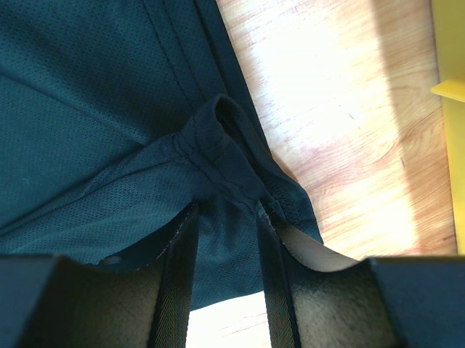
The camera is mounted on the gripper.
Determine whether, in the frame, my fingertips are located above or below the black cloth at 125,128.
In the frame, the fingertips are below the black cloth at 125,128.
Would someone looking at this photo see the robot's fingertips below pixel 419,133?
Yes.
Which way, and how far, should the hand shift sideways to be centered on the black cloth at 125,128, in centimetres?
Best guess: 4.6 cm to the left.
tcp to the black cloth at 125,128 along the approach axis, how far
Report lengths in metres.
Approximately 0.016 m.
